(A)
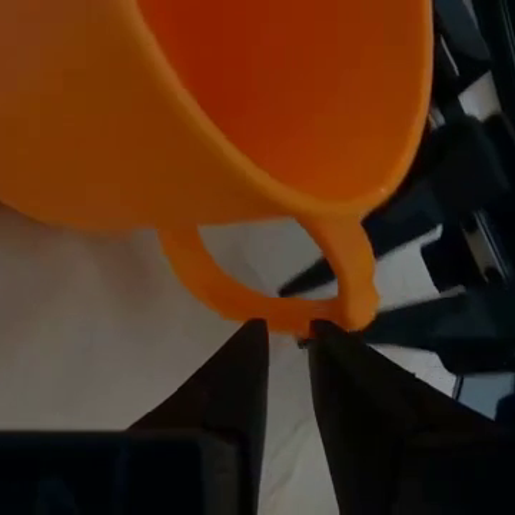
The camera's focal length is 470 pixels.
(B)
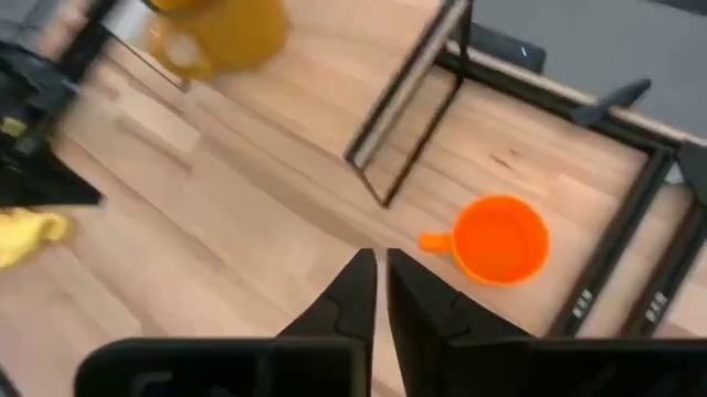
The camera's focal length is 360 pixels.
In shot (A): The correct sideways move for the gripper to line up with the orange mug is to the left.
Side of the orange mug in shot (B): right.
